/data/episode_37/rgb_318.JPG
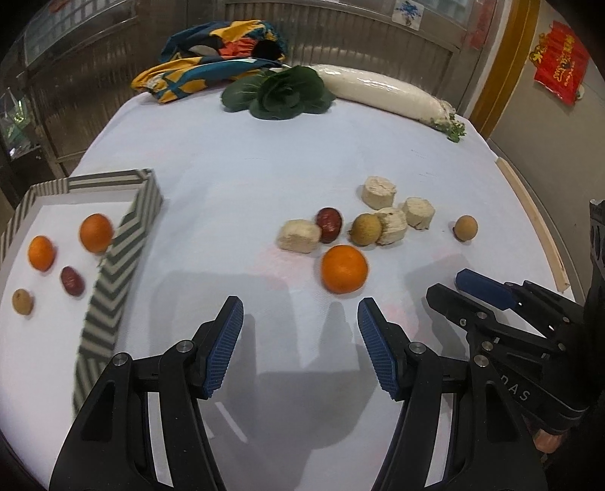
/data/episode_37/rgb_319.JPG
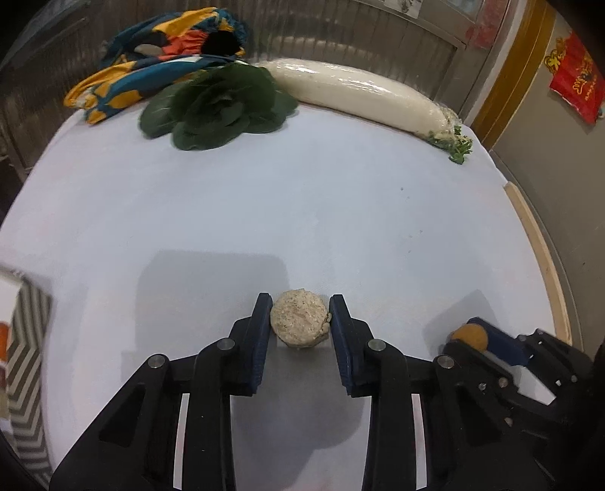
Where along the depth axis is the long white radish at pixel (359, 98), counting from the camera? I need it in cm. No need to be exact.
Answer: 25
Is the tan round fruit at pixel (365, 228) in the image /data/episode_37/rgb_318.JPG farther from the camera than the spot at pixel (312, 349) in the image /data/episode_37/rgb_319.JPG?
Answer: Yes.
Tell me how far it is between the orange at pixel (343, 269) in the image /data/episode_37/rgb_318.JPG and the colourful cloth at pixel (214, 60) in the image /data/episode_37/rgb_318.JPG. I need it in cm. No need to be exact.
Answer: 44
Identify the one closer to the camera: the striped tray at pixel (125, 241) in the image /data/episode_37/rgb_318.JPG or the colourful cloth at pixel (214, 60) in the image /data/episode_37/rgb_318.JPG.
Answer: striped tray
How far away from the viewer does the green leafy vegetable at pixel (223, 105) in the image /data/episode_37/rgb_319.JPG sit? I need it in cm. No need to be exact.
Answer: 20
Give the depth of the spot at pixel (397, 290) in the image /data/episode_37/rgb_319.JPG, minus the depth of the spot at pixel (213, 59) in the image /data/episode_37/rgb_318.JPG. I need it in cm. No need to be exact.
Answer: -16
